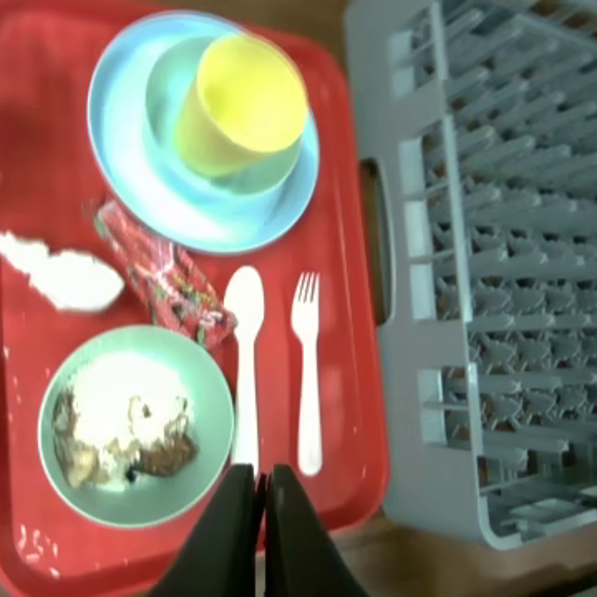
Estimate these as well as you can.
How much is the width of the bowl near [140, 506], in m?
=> 0.124
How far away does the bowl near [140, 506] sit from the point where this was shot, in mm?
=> 344
